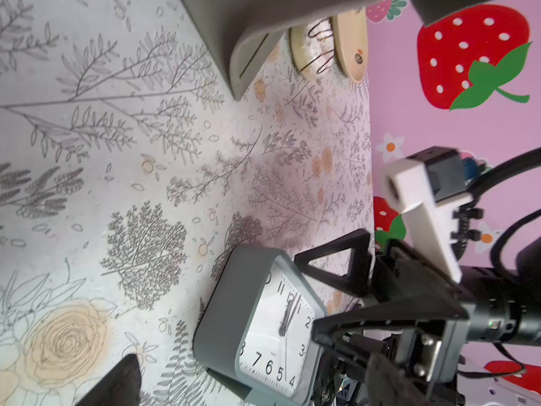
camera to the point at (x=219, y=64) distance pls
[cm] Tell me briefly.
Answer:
22.0cm.
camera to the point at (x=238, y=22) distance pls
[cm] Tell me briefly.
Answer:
20.0cm.
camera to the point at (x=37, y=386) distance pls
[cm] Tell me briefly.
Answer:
12.5cm.
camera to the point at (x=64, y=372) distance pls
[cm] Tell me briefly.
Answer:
13.4cm.
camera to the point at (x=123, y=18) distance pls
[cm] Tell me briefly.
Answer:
16.0cm.
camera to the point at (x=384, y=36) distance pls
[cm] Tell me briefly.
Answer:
59.3cm.
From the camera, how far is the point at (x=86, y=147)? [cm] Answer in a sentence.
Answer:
I'd estimate 14.3cm.
